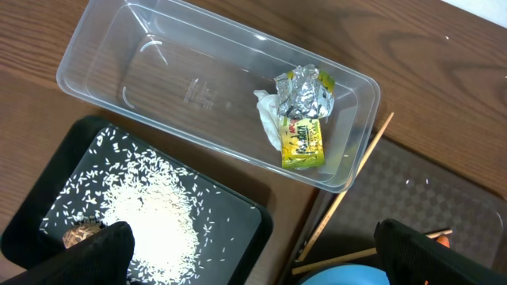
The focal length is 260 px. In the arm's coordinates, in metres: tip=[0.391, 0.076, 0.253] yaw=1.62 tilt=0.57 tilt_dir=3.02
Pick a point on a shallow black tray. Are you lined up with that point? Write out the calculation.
Shallow black tray: at (28, 246)
Spot straight below the gripper: (233, 188)
Offset right in the image ≈ -0.250 m
Offset up in the image ≈ -0.072 m
Image right, in the arm's axes = (cos(yaw), sin(yaw)) = (cos(1.62), sin(1.62)) = (-0.049, 0.999)
Image up, in the arm's axes = (-sin(yaw), cos(yaw)) = (-0.999, -0.049)
Move = offset right × image right + offset up × image up = -0.250 × (-0.049, 0.999) + (-0.072) × (-0.999, -0.049) = (0.084, -0.246) m
Goal = tip + move = (0.391, 0.076) + (0.084, -0.246) = (0.475, -0.170) m
Length of the move = √(0.084² + (-0.246)²) = 0.260 m
Lined up (within 0.02 m)? 0.260 ≥ 0.02, so no
